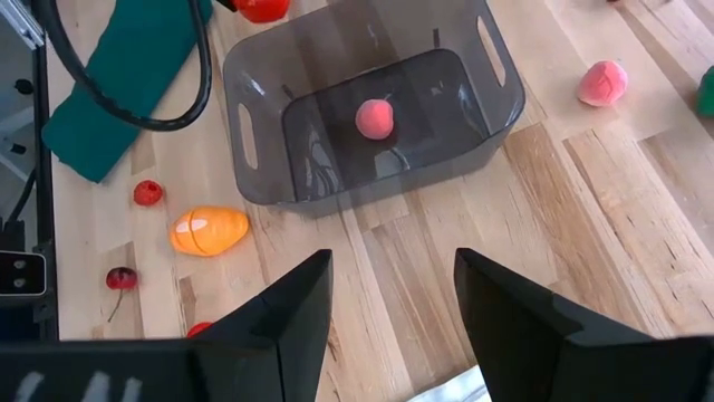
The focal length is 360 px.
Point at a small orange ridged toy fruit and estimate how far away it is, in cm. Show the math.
Position in the image: (209, 229)
Opposite edges: (171, 231), (247, 231)
Size in the image = 247 - 171 = 76 px
Actual size ≈ 6.3 cm
Depth = focal length * actual size / size in the image = 360 * 6.3 / 76 = 29.8 cm
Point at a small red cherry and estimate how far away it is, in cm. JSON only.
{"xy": [147, 190], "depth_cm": 34.5}
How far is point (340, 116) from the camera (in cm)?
33.8
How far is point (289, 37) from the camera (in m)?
0.289
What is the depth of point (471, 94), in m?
0.313
